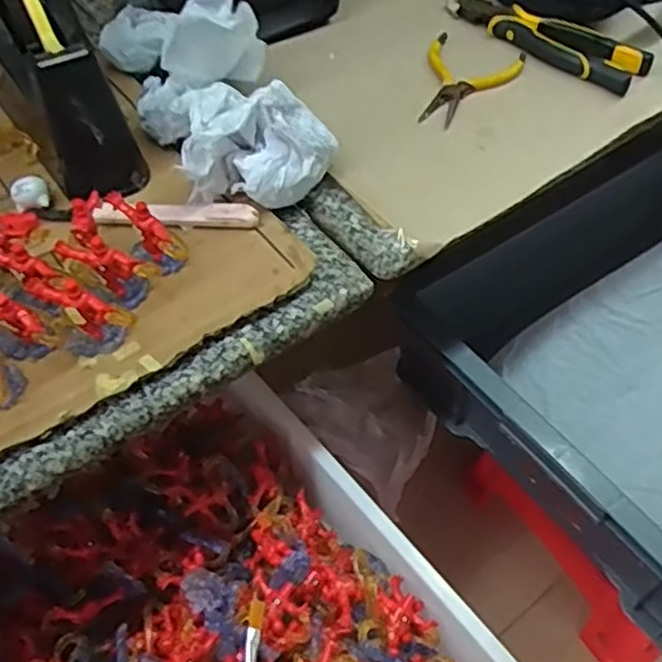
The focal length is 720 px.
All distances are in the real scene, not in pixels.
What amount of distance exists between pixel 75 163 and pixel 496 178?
30.4cm

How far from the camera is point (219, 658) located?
0.510 metres

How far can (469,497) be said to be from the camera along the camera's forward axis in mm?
1165

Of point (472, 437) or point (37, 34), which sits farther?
point (472, 437)

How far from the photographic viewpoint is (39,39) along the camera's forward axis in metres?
0.517

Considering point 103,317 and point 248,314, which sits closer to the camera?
point 103,317

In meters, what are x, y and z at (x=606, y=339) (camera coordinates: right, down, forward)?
(0.289, 0.009, 0.735)

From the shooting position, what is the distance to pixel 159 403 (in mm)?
440

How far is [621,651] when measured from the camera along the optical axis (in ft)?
3.279

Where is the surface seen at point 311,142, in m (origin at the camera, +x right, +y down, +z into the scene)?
(-0.013, -0.130, 0.505)

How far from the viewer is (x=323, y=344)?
1390 mm

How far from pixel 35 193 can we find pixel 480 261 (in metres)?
0.379

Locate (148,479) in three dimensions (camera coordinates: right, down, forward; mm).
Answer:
(-150, 123, 598)

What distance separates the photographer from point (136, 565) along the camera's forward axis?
0.566 m

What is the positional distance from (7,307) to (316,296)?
0.186 meters

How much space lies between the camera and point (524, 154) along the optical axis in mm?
565

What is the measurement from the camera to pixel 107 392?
1.437 ft

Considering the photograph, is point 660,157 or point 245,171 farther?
point 660,157

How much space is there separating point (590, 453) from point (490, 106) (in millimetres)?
328

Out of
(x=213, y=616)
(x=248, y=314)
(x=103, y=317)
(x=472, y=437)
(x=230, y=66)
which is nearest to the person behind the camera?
(x=103, y=317)

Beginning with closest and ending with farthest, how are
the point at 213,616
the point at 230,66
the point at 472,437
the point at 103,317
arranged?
the point at 103,317 → the point at 213,616 → the point at 230,66 → the point at 472,437

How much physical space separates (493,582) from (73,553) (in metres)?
0.747

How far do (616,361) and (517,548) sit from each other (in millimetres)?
499
